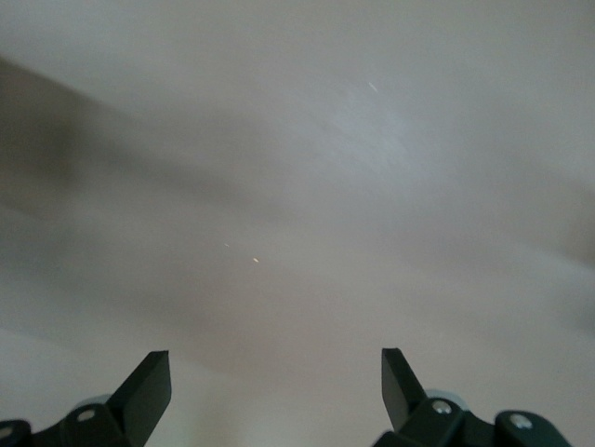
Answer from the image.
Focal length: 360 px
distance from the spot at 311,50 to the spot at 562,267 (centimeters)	49
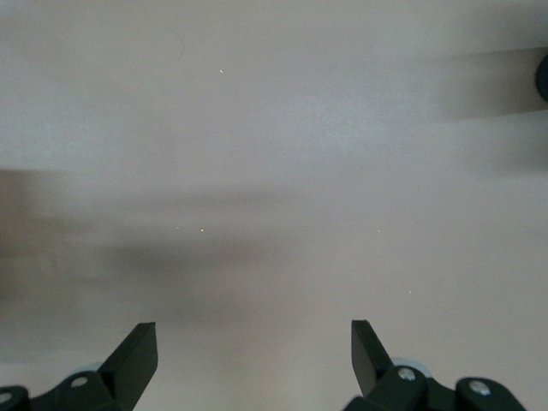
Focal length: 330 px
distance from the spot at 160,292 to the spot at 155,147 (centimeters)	27
